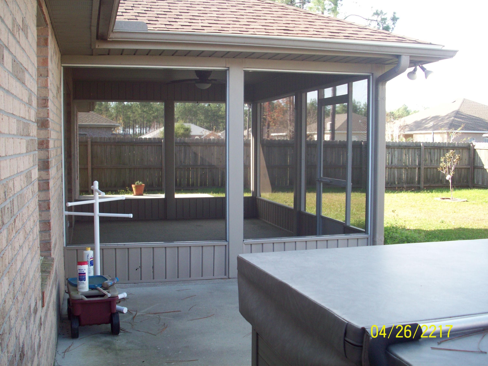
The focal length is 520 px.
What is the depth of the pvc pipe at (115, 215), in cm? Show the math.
Endpoints: (98, 215), (132, 216)
Physical size ≈ 31.8 cm
Size in the image = √((132 - 98)² + (216 - 215)²) = 34 px
Depth = focal length × physical size / size in the image = 520 × 31.8 / 34 = 486.4 cm
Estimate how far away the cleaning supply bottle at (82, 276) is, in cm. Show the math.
Endpoints: (82, 261), (83, 291)
Physical size ≈ 24.2 cm
Size in the image = √((83 - 82)² + (291 - 261)²) = 30 px
Depth = focal length × physical size / size in the image = 520 × 24.2 / 30 = 419.5 cm
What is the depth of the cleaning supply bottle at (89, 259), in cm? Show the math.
Endpoints: (88, 247), (88, 275)
Physical size ≈ 23.7 cm
Size in the image = 275 - 247 = 28 px
Depth = focal length × physical size / size in the image = 520 × 23.7 / 28 = 440.1 cm
